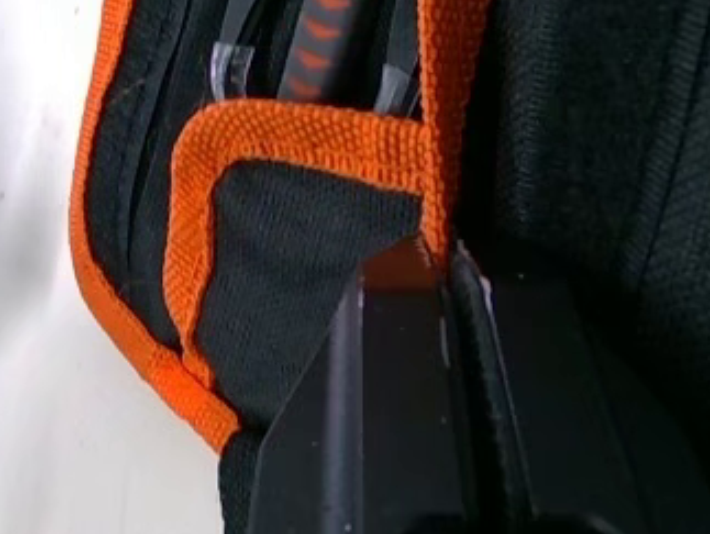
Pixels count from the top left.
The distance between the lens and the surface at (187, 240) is 0.142 m.
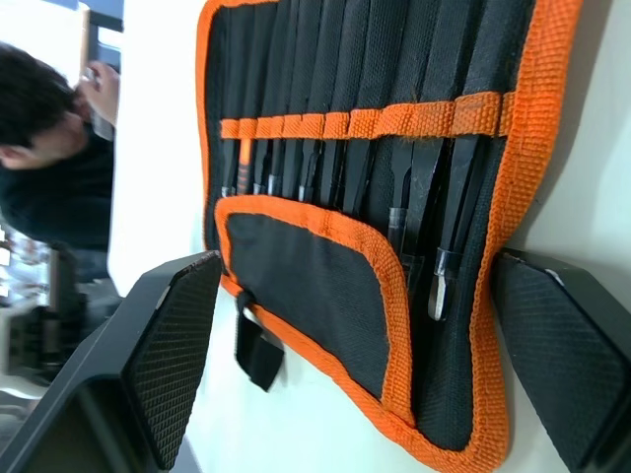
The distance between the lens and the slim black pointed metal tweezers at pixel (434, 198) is 0.110 m.
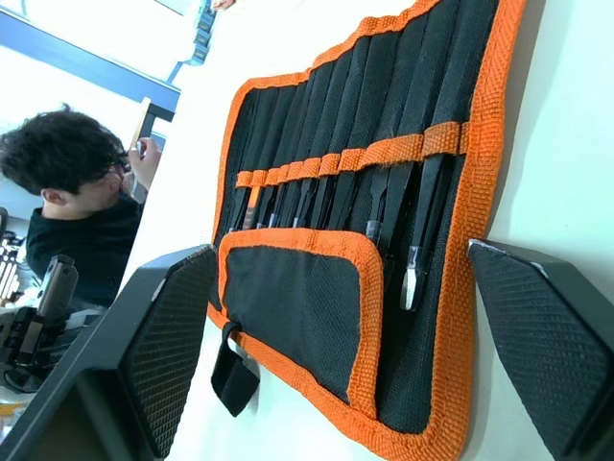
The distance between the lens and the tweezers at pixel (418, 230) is 0.118 m.
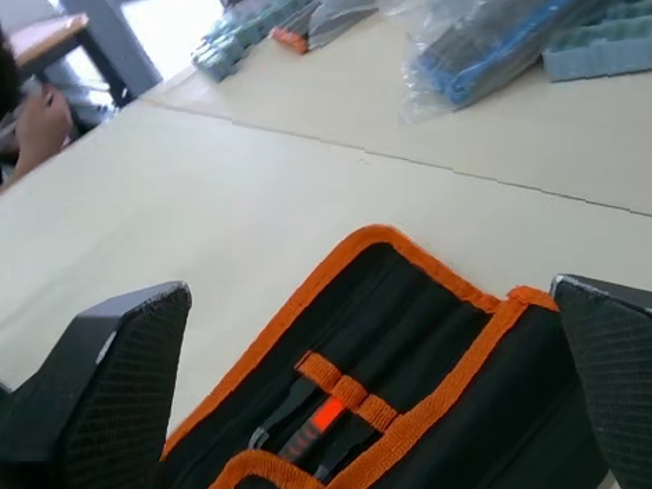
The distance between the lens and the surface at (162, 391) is 0.086 m.
